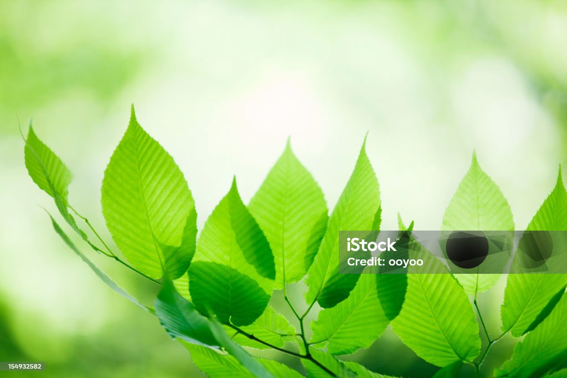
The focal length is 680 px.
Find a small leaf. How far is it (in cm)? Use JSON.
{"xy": [149, 205], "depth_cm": 26.8}
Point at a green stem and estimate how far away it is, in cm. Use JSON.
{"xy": [284, 350], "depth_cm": 28.4}
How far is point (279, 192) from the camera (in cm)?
29.1
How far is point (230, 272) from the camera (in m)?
0.27
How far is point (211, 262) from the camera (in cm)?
27.5
